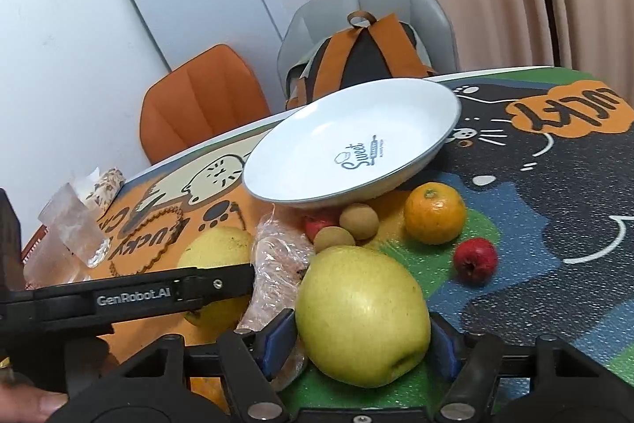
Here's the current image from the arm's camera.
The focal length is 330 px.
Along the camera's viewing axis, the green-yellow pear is 115 mm out.
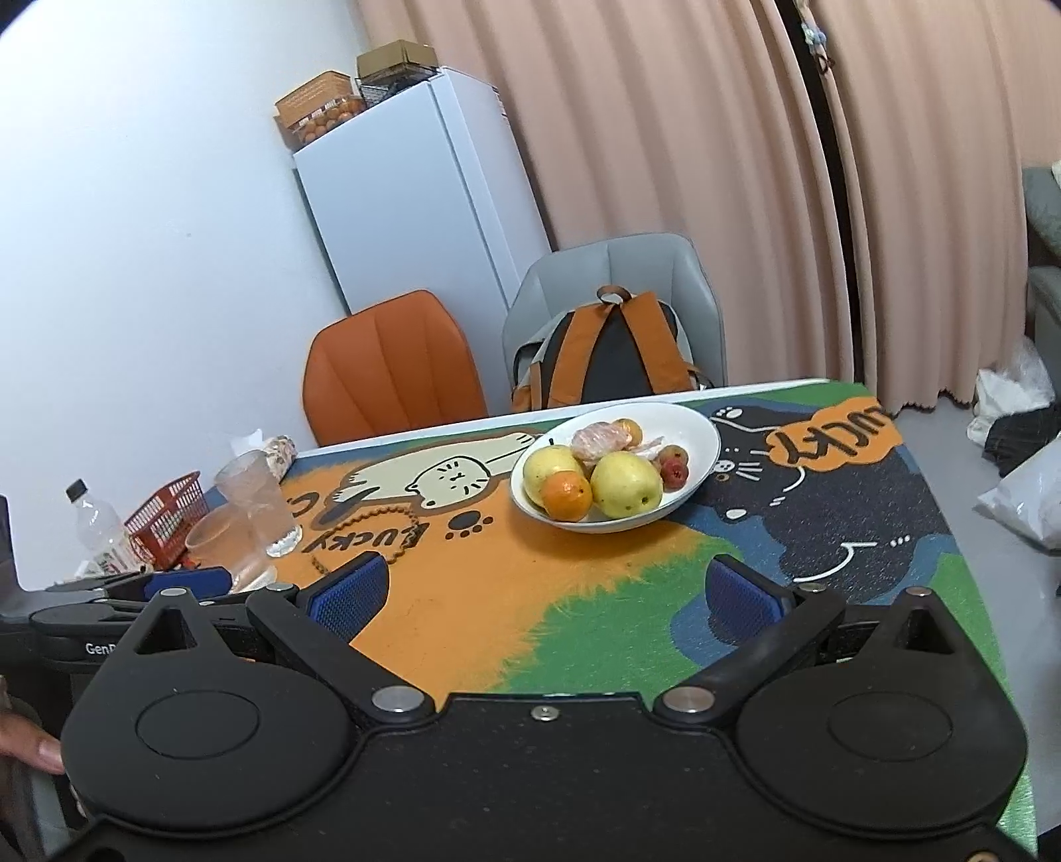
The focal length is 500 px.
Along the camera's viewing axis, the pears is 386 mm out.
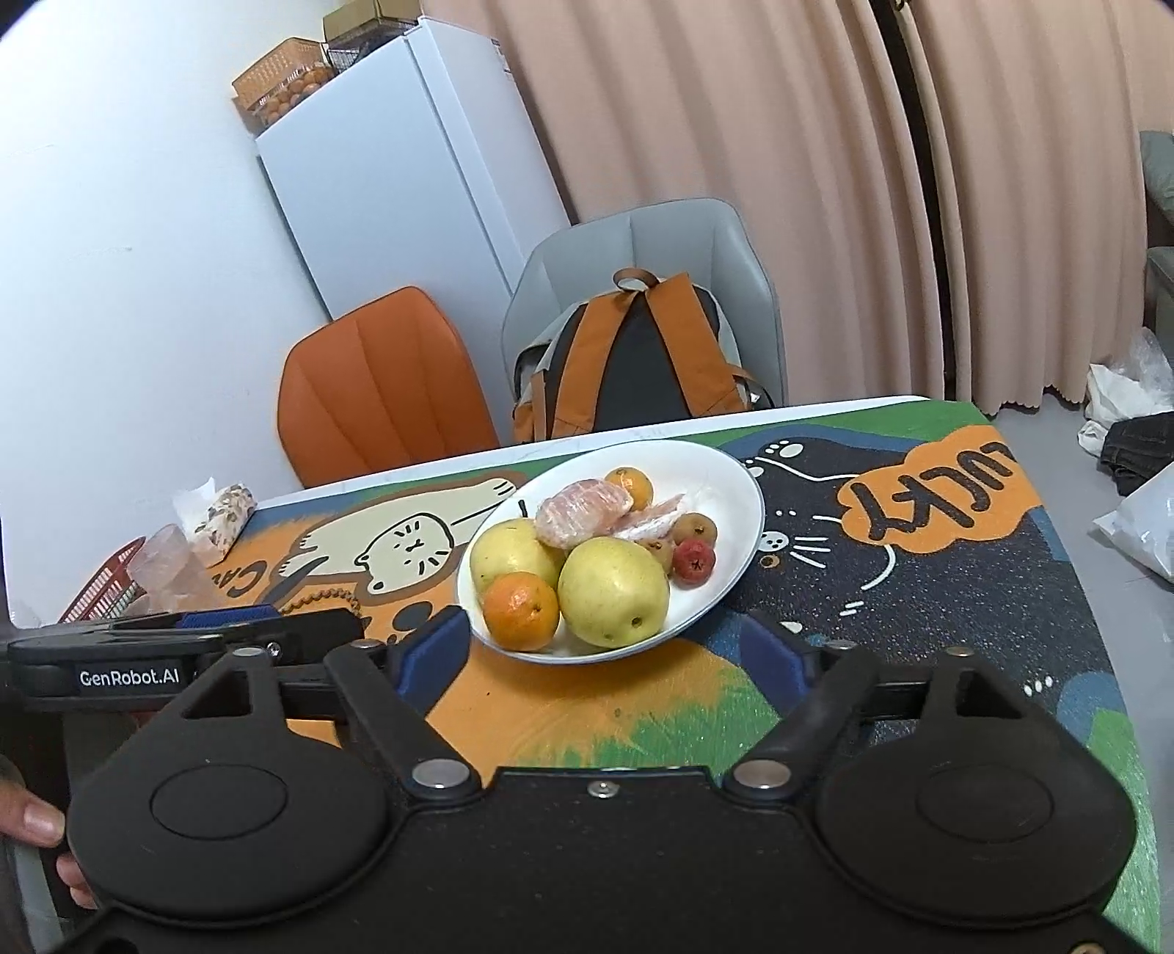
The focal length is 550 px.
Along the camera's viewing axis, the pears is 268 mm out.
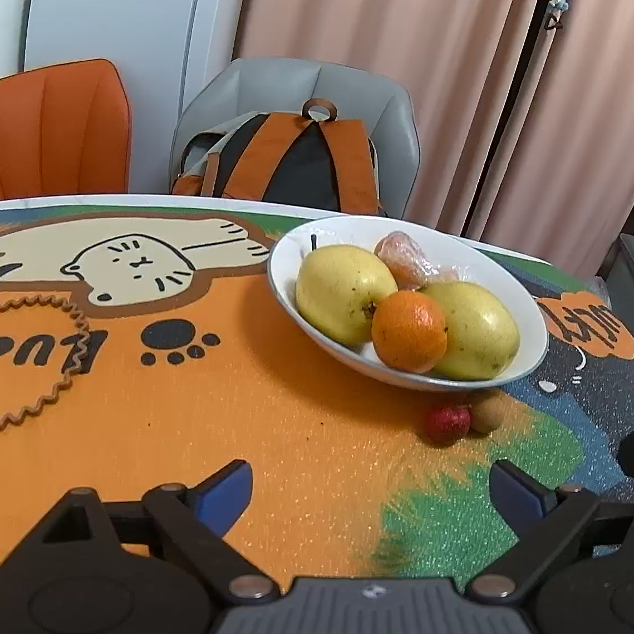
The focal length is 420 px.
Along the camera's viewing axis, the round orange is 201 mm out.
